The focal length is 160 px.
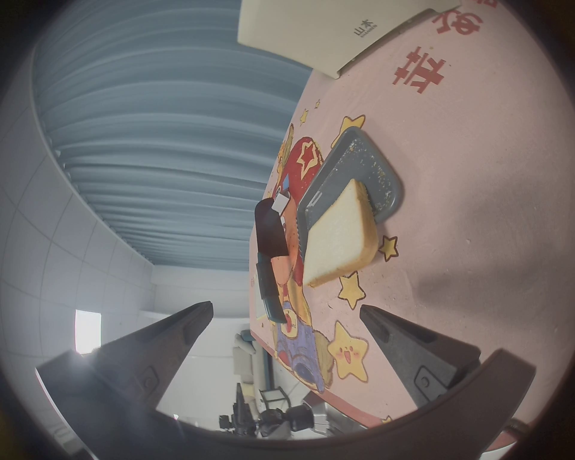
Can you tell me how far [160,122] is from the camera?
67.2 centimetres

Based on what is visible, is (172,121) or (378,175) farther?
(172,121)

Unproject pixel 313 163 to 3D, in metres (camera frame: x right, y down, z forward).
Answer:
(0.042, -0.109, 0.244)

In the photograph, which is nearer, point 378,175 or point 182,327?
point 182,327

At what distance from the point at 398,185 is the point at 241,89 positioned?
92.6 cm

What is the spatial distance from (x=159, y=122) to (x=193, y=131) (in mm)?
235

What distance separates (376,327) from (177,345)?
4.24 inches

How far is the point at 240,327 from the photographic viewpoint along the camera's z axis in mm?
3304

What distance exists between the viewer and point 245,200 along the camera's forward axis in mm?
1429

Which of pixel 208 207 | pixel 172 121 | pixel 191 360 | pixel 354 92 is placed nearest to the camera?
pixel 354 92

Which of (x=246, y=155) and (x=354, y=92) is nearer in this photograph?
(x=354, y=92)

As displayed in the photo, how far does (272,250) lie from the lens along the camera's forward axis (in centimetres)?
29.4

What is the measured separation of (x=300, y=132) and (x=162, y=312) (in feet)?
14.74

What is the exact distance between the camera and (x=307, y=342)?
20.1 centimetres

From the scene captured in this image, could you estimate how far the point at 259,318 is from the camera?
0.54 m

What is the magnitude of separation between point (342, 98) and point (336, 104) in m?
0.02

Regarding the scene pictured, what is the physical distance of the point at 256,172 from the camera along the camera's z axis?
1.14 m

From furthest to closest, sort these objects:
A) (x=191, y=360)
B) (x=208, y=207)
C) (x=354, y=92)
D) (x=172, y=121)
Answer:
(x=191, y=360) > (x=208, y=207) > (x=172, y=121) > (x=354, y=92)

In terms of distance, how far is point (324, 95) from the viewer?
0.711 feet

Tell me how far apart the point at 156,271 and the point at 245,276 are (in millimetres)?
2285

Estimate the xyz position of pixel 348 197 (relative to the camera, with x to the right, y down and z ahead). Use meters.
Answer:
(0.053, -0.028, 0.129)

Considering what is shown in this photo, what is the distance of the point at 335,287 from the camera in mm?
163

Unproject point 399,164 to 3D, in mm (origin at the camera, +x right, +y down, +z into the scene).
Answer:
(88, -51, 100)
